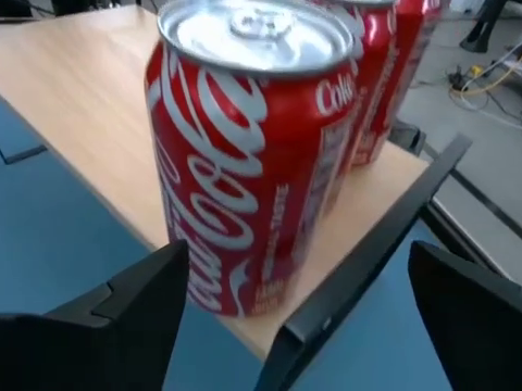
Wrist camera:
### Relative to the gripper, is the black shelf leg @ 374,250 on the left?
no

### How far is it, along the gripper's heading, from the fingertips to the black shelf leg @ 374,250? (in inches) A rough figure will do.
Moving straight along its axis, the tool tip reaches the level of the black shelf leg @ 374,250 after 2 inches.

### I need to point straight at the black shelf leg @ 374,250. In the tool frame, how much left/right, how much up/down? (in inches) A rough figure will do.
Aligning the claw with the black shelf leg @ 374,250 in gripper coordinates takes 2 inches right and 1 inch down.

